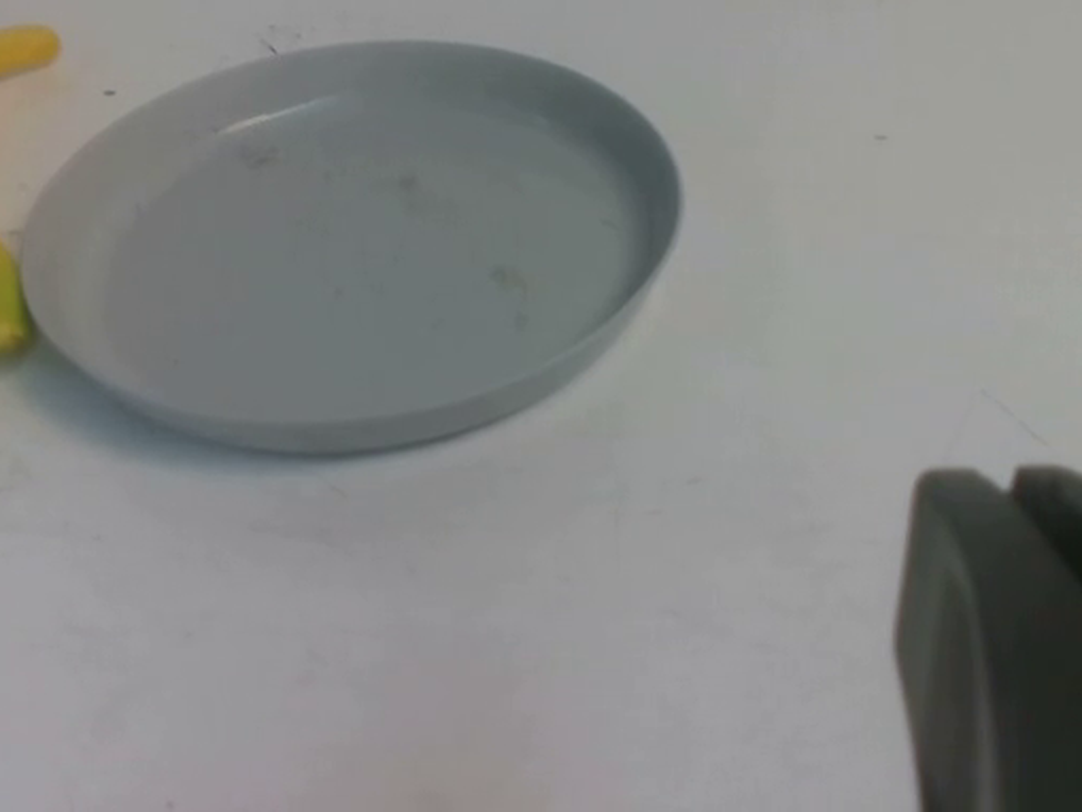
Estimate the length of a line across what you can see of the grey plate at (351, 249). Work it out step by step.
True span ≈ 19.3 cm
Edge pixels: (28, 302), (680, 194)
Apparent span = √((680 - 28)² + (302 - 194)²) = 661 px
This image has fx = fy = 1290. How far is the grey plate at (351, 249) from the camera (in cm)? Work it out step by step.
Distance = focal length × true span / apparent span = 1290 × 19.3 / 661 = 37.7 cm
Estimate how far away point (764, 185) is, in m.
0.421
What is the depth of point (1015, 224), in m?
0.402
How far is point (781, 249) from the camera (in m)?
0.395
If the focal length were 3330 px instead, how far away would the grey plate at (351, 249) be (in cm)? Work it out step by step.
Distance = focal length × true span / apparent span = 3330 × 19.3 / 661 = 97.2 cm
